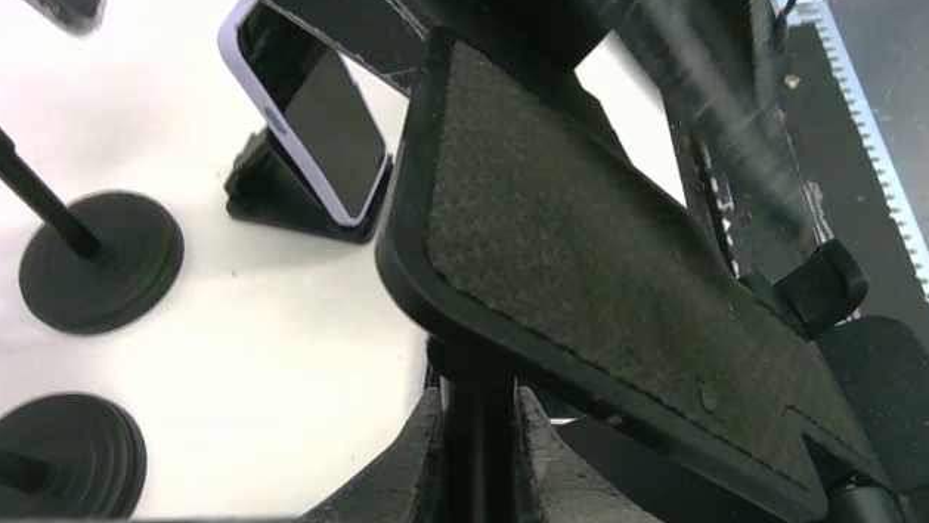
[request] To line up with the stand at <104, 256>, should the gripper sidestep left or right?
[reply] Left
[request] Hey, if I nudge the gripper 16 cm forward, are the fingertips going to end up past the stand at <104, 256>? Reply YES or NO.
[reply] NO
